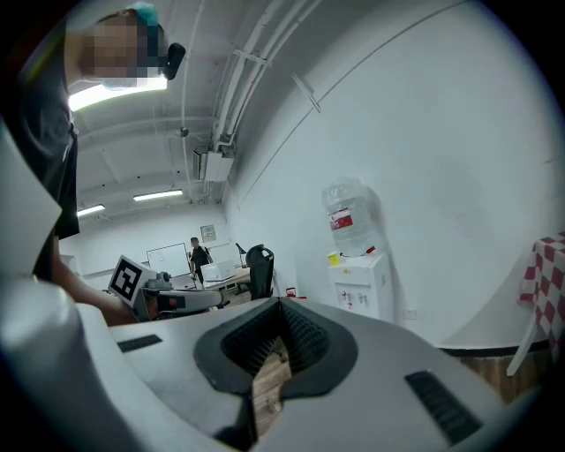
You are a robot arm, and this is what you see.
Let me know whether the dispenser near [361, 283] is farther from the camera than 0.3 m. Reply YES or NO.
YES
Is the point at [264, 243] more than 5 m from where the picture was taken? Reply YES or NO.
NO
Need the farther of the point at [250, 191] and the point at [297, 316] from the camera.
The point at [250, 191]
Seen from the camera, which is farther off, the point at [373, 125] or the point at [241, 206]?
The point at [241, 206]
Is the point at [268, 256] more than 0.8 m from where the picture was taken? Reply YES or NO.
YES
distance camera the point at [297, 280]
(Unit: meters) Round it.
1.6 m
